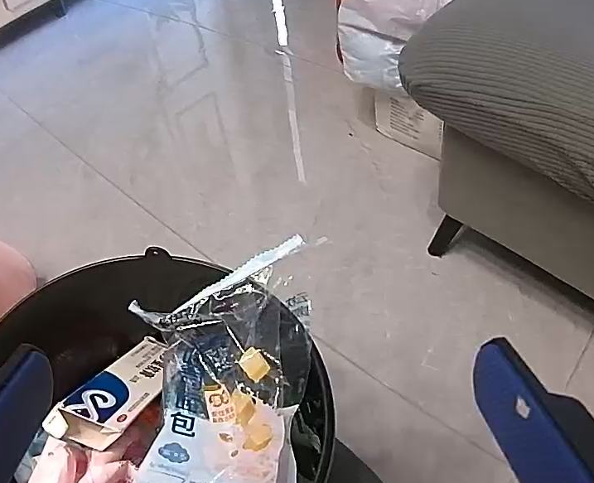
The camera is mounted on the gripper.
### Which object, pixel 81,18 or pixel 136,202, has more distance to the camera? Reply in plain English.
Looks like pixel 81,18.

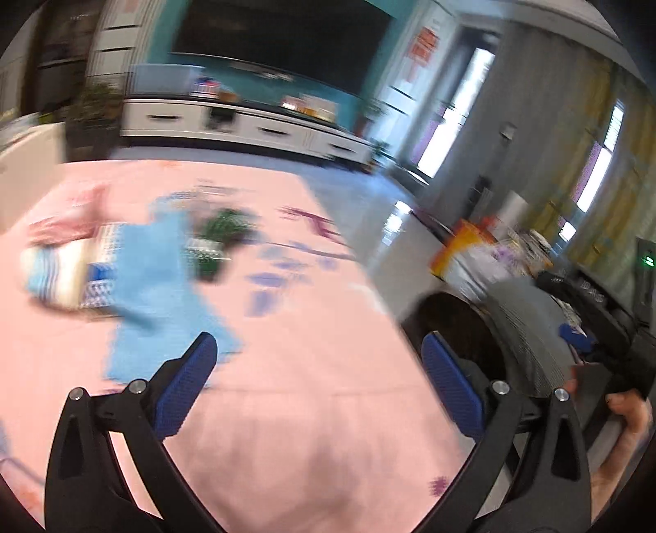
### Which object, pixel 256,111 or pixel 517,259, has more distance to the camera? Reply in plain English.
Looks like pixel 256,111.

